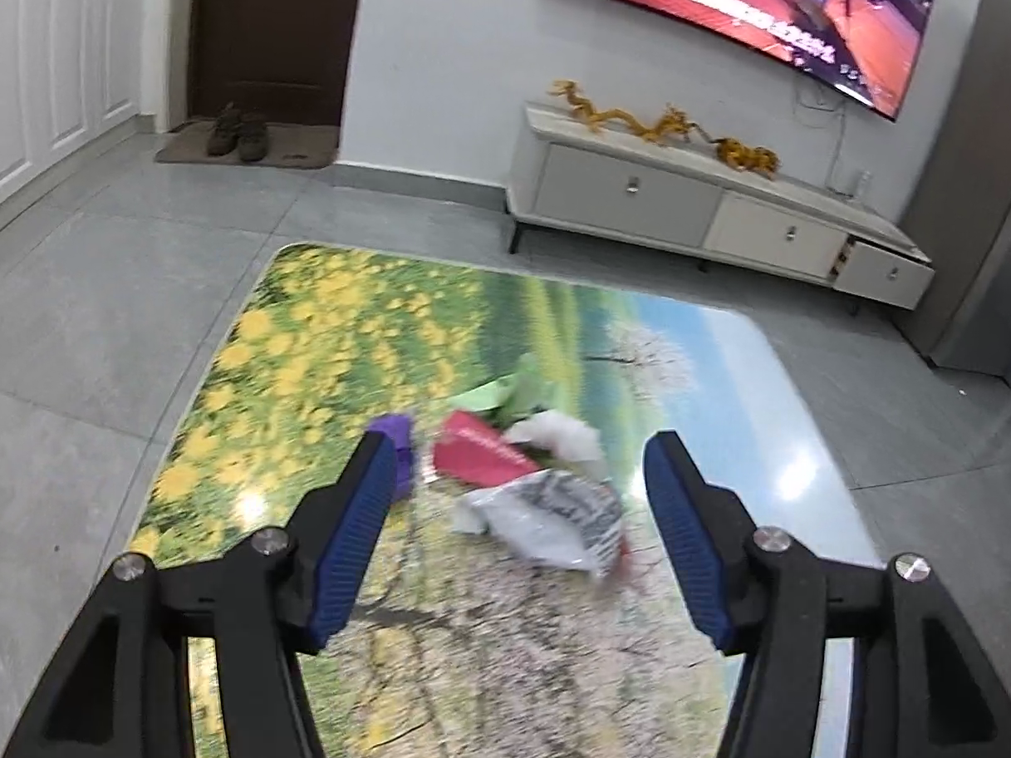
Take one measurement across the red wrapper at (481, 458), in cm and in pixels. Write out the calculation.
Real size ≈ 4.2 cm
Edge pixels: (464, 484), (499, 433)
Size in the image = √((499 - 464)² + (484 - 433)²) = 62 px
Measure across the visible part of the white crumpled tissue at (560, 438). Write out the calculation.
Real size ≈ 6.6 cm
Edge pixels: (519, 420), (606, 459)
Size in the image = √((606 - 519)² + (459 - 420)²) = 95 px
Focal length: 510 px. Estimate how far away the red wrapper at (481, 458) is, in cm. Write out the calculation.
Distance = focal length × real size / size in the image = 510 × 4.2 / 62 = 34.5 cm
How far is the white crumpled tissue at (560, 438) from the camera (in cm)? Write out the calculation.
Distance = focal length × real size / size in the image = 510 × 6.6 / 95 = 35.4 cm
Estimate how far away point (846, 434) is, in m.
1.208
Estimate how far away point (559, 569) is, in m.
0.297
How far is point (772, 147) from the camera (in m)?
1.708
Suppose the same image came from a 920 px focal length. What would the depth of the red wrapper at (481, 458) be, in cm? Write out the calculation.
Distance = focal length × real size / size in the image = 920 × 4.2 / 62 = 62.3 cm
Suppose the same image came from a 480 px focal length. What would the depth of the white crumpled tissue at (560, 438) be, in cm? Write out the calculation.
Distance = focal length × real size / size in the image = 480 × 6.6 / 95 = 33.3 cm
